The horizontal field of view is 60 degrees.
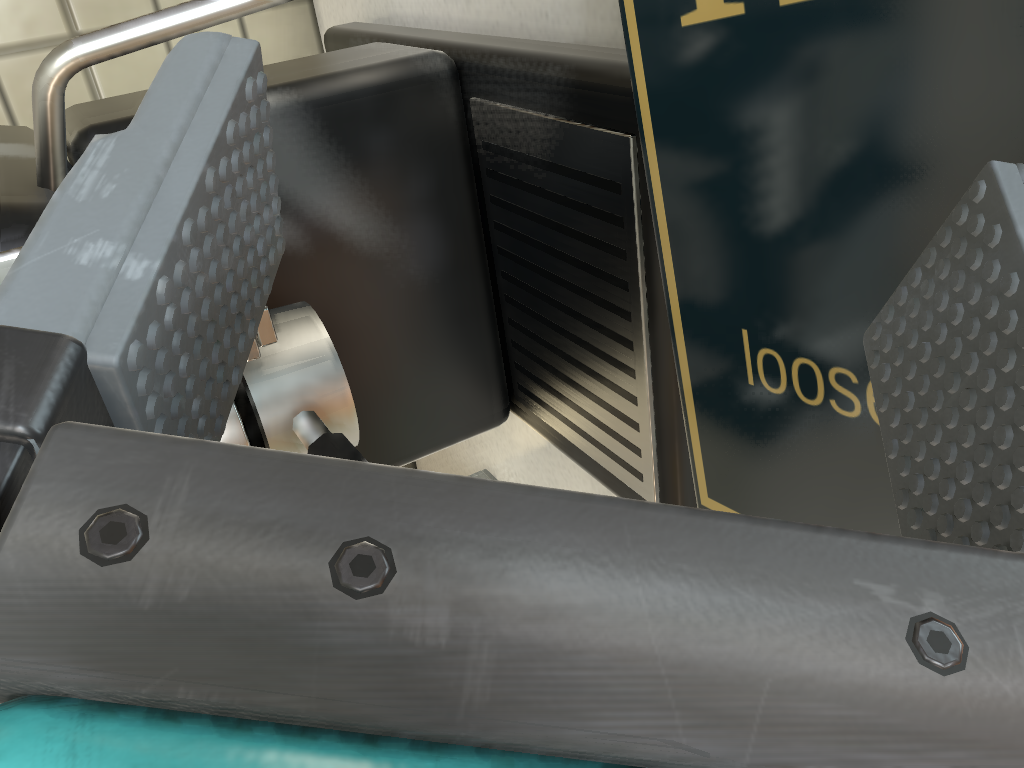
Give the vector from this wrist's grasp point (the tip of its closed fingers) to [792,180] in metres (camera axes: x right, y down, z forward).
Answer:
(0.039, -0.012, 0.035)

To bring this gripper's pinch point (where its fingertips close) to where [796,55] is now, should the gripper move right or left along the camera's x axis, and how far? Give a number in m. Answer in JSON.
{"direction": "right", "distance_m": 0.036}

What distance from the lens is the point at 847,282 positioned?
0.525 ft

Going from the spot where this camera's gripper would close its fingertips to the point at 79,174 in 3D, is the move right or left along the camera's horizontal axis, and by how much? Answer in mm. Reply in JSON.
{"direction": "left", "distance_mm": 58}

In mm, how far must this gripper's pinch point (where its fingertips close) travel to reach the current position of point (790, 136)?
53

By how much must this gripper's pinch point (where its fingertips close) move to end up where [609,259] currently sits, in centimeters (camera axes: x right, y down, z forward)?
(2.2, -2.0, 19.3)

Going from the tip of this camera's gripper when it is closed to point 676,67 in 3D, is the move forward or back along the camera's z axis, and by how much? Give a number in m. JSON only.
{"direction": "forward", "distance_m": 0.053}

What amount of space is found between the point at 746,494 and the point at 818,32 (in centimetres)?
10.7

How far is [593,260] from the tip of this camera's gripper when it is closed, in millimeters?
205

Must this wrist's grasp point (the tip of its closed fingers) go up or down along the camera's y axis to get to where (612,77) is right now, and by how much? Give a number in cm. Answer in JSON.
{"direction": "up", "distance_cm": 7.5}

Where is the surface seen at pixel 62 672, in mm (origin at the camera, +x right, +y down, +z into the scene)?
(-29, 19, 57)

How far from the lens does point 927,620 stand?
0.219 feet

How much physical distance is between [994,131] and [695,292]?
8.2 centimetres

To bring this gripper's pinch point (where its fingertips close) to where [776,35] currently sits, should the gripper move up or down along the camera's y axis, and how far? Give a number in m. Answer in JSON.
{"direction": "up", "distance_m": 0.036}

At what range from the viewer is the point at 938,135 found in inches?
5.27

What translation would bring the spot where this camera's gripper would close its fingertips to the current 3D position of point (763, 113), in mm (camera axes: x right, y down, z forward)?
(34, -25, 36)

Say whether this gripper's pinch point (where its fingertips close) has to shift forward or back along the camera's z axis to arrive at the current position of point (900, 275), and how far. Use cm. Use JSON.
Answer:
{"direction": "forward", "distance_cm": 2.1}

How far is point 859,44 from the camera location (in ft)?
0.461

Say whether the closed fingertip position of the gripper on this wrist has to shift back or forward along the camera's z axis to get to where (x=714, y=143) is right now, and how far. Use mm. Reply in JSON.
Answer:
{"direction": "forward", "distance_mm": 51}

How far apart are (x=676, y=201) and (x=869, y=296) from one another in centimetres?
5.4
